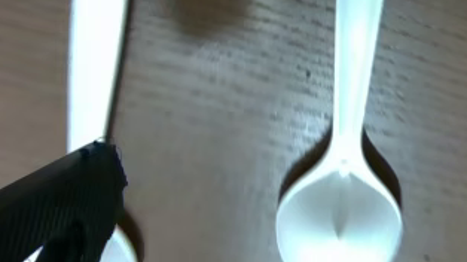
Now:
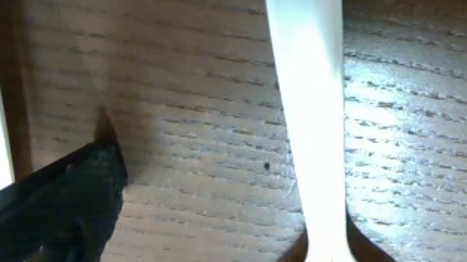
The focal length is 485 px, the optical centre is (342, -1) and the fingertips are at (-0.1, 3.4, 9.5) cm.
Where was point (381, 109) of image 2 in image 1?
[402, 36]
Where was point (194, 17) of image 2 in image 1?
out of view
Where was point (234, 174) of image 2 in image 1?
[282, 79]
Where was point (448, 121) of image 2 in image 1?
[449, 52]
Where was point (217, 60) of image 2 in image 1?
out of view
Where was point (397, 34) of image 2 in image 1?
out of view
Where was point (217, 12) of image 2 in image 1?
out of view
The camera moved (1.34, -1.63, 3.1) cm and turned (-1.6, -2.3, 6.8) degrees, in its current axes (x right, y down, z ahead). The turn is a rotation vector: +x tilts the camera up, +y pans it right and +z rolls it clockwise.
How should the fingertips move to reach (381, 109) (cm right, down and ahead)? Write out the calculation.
Match in image 1: (402, 36)
Lens distortion: small
With the camera's turn undone = (402, 36) rotated by (1.6, 2.3, -6.8) degrees = (425, 14)
Disparity in y = 14 - 109 = -95 px
Pixels from centre = 14 - (-1) = 15 px
Depth = (focal length · move down - pixels from centre · move ahead) / disparity = (485 · (-1.63) - 15 · 3.1) / (-95) = (-790.55 - 46.5) / (-95) = -837.05 / (-95) = 8.8 cm
Right of the camera = (x - centre x) · depth / focal length = (381 - 342) · 8.8 / 485 = 0.7 cm
Down from the camera = (y - centre y) · depth / focal length = (109 - (-1)) · 8.8 / 485 = 2.0 cm
Offset = (right, down, depth) - fingertips = (0.7, 2.0, 8.8) - (-0.1, 3.4, 9.5) = (0.8, -1.4, -0.7) cm
Between the fingers? maybe
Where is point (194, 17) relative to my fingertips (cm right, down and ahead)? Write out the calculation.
Match in image 1: out of view, so can't triangulate
Depth by eye ≈ 8.1 cm
Right of the camera = (x - centre x) · depth / focal length = (194 - 342) · 8.1 / 485 = -2.5 cm
Down from the camera = (y - centre y) · depth / focal length = (17 - (-1)) · 8.1 / 485 = 0.3 cm
Offset = (right, down, depth) - fingertips = (-2.5, 0.3, 8.1) - (-0.1, 3.4, 9.5) = (-2.4, -3.1, -1.4) cm
Between the fingers? no
